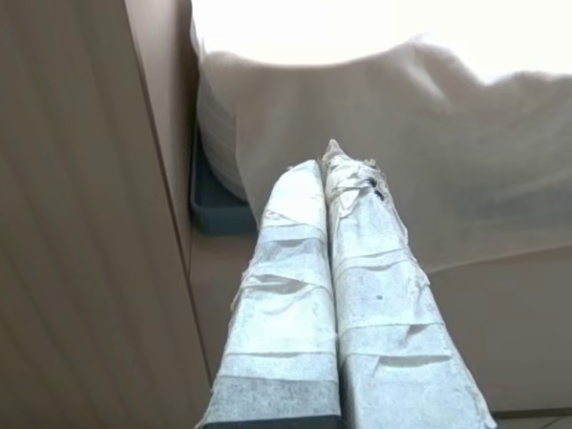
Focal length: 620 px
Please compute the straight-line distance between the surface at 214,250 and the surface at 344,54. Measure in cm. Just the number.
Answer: 25.5
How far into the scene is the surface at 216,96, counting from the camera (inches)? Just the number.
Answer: 22.5
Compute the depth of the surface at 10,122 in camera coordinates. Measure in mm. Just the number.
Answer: 456
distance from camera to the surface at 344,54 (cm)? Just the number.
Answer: 54.0
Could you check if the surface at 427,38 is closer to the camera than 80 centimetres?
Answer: yes
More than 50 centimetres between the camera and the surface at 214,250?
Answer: yes
